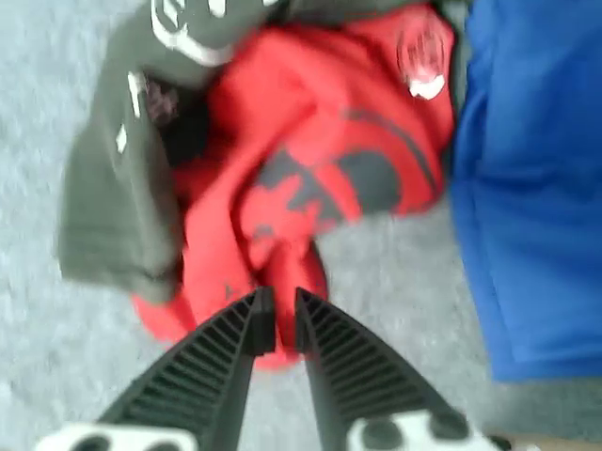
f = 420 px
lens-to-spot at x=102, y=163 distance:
23.4 cm.
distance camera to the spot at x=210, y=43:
20.2 cm.
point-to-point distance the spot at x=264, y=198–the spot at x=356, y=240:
7.0 cm.
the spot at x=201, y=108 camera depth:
23.5 cm.
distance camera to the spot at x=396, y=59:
20.6 cm.
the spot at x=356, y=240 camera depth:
23.4 cm.
